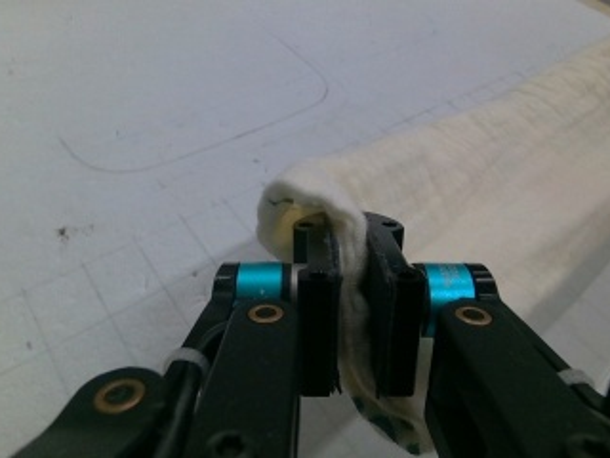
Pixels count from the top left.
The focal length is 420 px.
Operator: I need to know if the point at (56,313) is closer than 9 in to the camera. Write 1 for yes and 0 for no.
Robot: 1
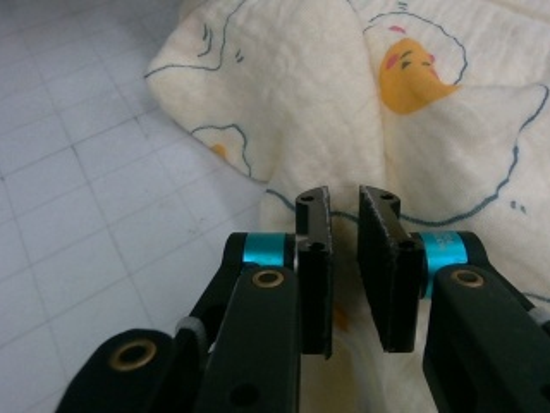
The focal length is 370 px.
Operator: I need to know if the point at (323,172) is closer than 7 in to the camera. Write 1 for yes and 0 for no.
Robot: 1
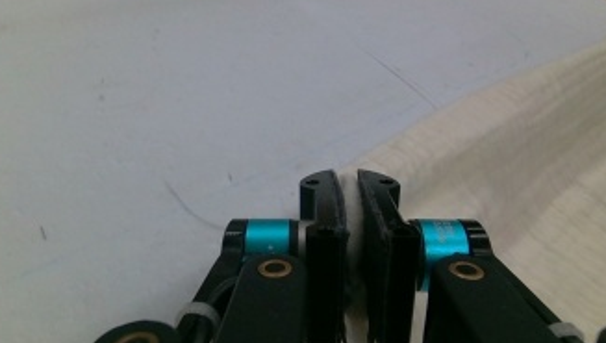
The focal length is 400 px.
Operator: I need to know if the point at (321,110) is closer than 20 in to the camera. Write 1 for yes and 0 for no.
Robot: 1
